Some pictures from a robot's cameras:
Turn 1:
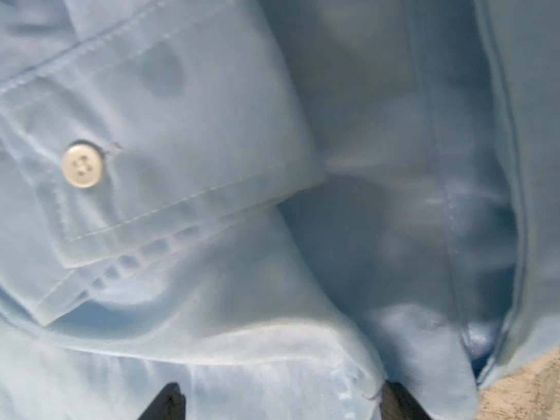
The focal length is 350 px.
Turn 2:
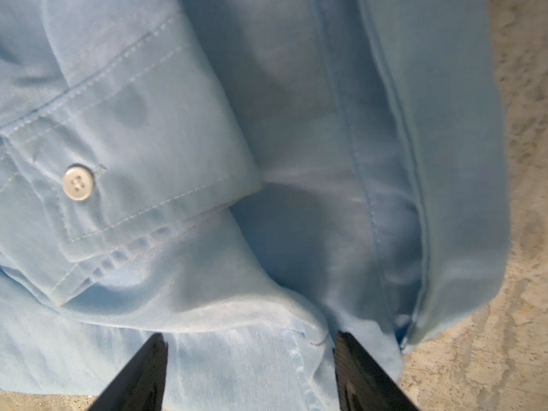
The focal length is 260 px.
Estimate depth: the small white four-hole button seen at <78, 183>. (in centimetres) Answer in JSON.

{"result_cm": 8.7}

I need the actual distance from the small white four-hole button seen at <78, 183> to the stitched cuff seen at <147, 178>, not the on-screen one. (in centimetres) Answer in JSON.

{"result_cm": 2.6}

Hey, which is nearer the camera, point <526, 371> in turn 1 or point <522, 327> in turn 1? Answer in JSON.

{"result": "point <522, 327> in turn 1"}

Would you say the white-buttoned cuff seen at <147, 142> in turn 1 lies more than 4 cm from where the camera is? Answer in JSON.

{"result": true}

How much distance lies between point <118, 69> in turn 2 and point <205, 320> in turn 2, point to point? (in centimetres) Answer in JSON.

{"result_cm": 9.3}

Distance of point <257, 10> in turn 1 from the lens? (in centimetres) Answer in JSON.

{"result_cm": 8.1}

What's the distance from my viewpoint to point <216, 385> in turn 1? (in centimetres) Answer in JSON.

{"result_cm": 13.3}

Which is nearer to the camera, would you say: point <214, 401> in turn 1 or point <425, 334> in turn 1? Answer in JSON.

{"result": "point <425, 334> in turn 1"}

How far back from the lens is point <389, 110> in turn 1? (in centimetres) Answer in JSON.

{"result_cm": 9.4}

